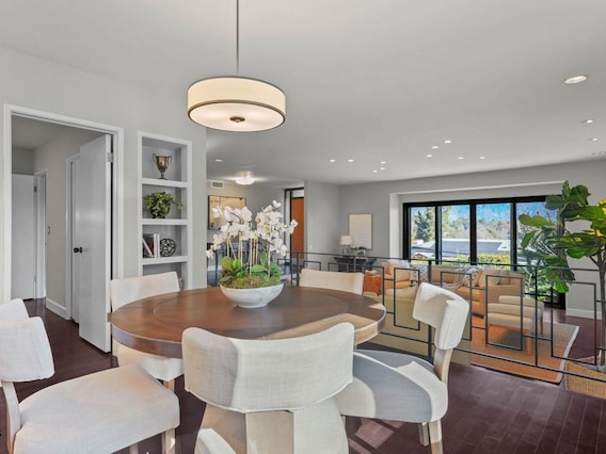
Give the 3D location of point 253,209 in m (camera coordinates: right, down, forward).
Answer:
(-1.46, -0.51, 10.26)

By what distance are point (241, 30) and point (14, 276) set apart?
533cm

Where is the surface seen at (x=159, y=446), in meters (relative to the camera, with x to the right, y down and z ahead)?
(-0.77, 1.18, 1.86)

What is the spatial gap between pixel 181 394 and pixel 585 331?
591 centimetres

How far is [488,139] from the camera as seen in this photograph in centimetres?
483

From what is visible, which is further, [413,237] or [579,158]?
[413,237]

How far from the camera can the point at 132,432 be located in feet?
3.94

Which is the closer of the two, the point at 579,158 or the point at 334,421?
the point at 334,421

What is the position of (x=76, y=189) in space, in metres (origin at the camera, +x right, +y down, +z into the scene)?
(-2.56, -0.43, 3.91)

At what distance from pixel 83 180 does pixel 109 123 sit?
0.89 m

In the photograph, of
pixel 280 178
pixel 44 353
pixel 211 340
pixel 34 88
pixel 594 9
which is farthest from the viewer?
pixel 280 178

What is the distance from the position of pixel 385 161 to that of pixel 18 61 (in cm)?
528

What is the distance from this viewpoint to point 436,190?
830 centimetres

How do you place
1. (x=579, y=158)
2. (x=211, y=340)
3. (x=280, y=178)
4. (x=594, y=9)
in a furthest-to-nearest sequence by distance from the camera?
1. (x=280, y=178)
2. (x=579, y=158)
3. (x=594, y=9)
4. (x=211, y=340)

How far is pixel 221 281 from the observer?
5.82 feet

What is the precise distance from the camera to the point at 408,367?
160cm

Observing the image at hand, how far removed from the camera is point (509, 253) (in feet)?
24.9

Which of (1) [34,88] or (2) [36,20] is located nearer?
(2) [36,20]

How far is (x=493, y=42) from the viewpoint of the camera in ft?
7.93

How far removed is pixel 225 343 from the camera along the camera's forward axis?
877 millimetres

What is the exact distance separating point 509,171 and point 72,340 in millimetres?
7877

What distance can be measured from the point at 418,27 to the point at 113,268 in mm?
3101

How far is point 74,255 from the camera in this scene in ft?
13.6
